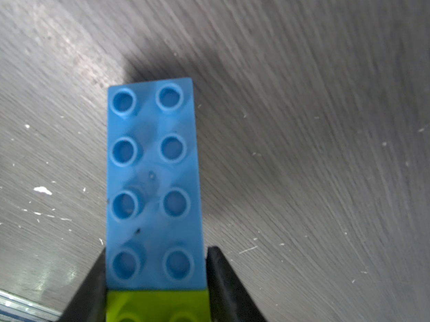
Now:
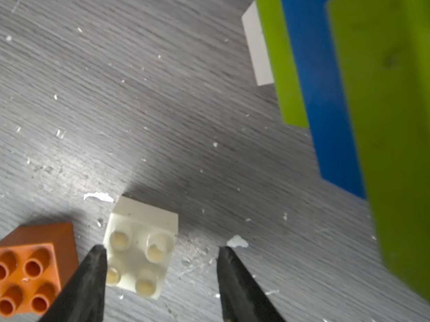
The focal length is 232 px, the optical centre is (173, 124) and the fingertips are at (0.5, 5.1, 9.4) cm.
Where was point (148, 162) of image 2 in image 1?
out of view
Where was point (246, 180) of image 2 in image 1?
[54, 159]
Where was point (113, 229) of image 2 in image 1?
out of view
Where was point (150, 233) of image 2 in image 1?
out of view
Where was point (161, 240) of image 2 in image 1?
out of view
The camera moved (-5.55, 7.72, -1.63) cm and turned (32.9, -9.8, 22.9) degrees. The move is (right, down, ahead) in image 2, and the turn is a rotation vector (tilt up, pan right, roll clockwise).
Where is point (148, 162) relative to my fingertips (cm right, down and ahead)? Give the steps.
Match in image 1: out of view, so can't triangulate
Depth ≈ 11.6 cm
Right of the camera = (x − centre x) × depth ÷ focal length = (148 − 173) × 11.6 ÷ 232 = -1.2 cm
Down from the camera = (y − centre y) × depth ÷ focal length = (162 − 124) × 11.6 ÷ 232 = 1.9 cm
From the fingertips = (right, down, depth) − fingertips = (-1.2, 1.9, 11.6) − (0.5, 5.1, 9.4) = (-1.7, -3.2, 2.2) cm
Between the fingers? no
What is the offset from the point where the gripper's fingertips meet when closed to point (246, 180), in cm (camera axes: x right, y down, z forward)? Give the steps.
Match in image 1: (54, 159)
Lens distortion: small
Without the rotation = (54, 159) rotated by (-32.9, 9.8, -22.9) degrees = (127, 372)
Shift in y = 372 − 180 = 192 px
Pixels from centre = 372 − 124 = 248 px
Depth = (focal length × move down − pixels from centre × move ahead) ÷ shift = (232 × 7.72 − 248 × (-1.63)) ÷ 192 = (1791.04 − (-404.24)) ÷ 192 = 2195.28 ÷ 192 = 11.4 cm
Right of the camera ≈ 3.6 cm
Down from the camera ≈ 2.6 cm
From the fingertips = (right, down, depth) − fingertips = (3.6, 2.6, 11.4) − (0.5, 5.1, 9.4) = (3.1, -2.5, 2.0) cm
Between the fingers? no
